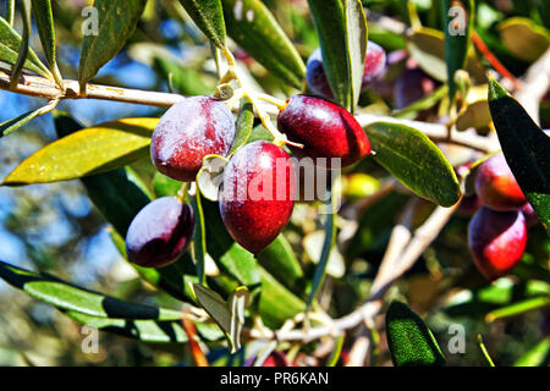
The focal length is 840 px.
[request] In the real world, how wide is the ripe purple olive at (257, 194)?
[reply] 1.4 centimetres.
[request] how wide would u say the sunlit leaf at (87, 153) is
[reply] 1.1 centimetres.
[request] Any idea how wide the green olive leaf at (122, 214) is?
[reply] 1.2 centimetres.
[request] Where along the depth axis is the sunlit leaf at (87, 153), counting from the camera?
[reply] 19.7 centimetres.
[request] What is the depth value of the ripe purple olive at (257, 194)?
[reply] 16.0 centimetres.
